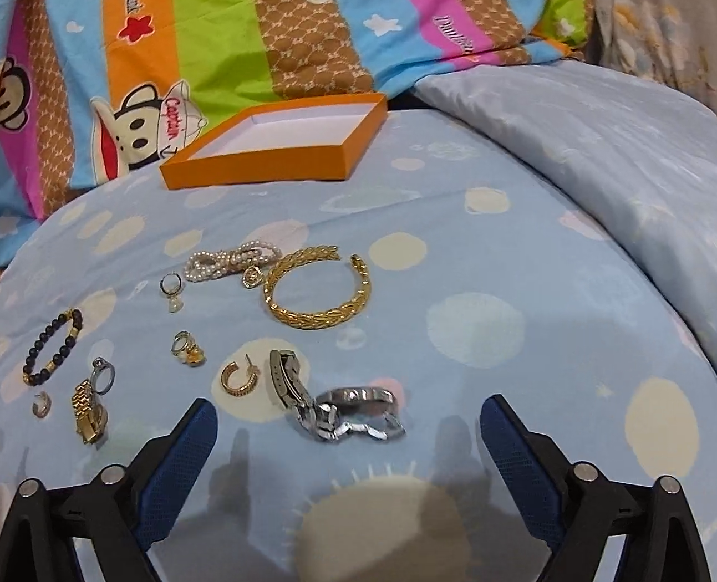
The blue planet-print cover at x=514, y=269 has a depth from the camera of 7.2 in.
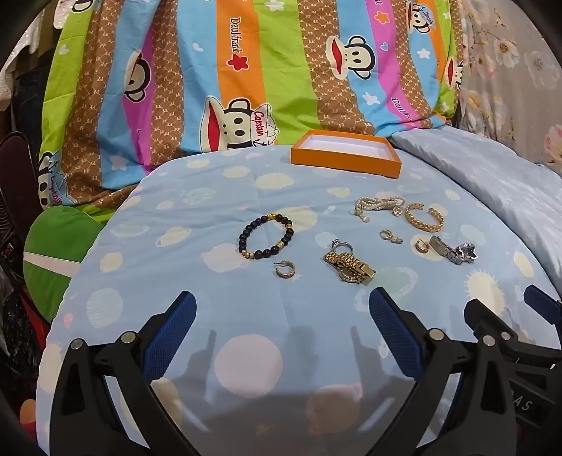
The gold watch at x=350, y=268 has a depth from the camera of 7.1 in.
